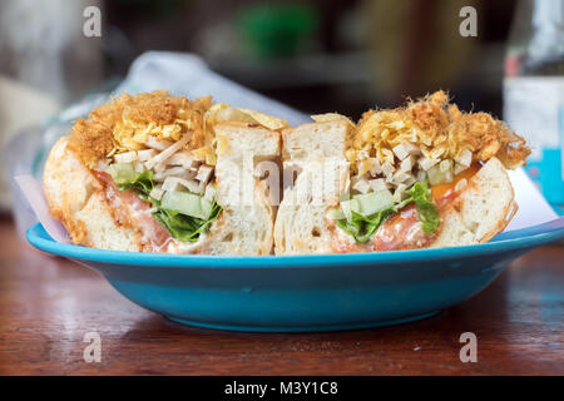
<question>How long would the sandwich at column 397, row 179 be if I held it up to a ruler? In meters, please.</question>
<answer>Approx. 0.110m.</answer>
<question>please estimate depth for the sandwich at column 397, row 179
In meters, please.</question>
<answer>Approx. 0.490m.</answer>
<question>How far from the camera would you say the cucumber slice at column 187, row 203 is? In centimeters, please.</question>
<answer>Approx. 49.3cm.</answer>
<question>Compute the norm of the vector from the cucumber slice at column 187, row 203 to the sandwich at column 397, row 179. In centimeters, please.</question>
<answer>Approx. 9.3cm.</answer>
